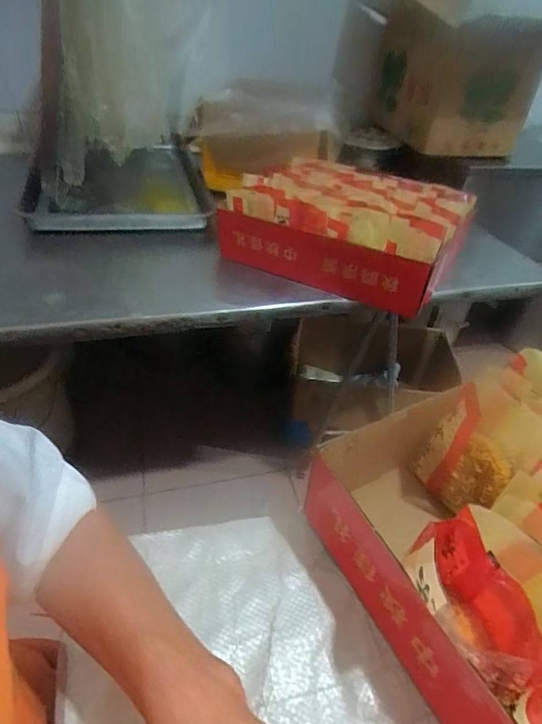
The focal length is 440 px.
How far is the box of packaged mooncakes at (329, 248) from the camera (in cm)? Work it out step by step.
Opposite edges: (228, 190), (452, 261)
Physical size ≈ 45.1 cm
Size in pixels = sqrt((452 - 228)^2 + (261 - 190)^2) = 235 px
Depth = focal length * physical size / size in pixels = 440 * 45.1 / 235 = 84.4 cm
